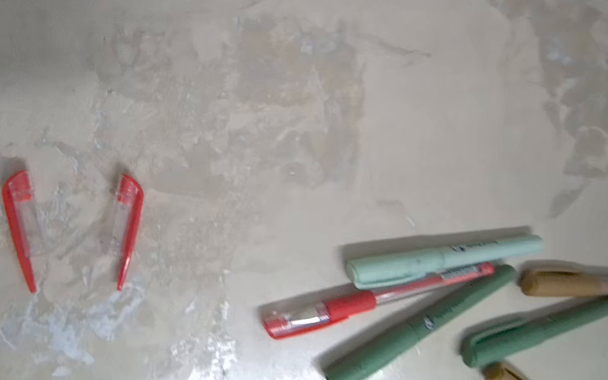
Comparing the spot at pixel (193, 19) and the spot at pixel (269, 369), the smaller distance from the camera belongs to the spot at pixel (193, 19).
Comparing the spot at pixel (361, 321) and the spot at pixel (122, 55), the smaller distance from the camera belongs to the spot at pixel (122, 55).
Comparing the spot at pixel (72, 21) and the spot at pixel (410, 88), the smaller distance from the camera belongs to the spot at pixel (72, 21).
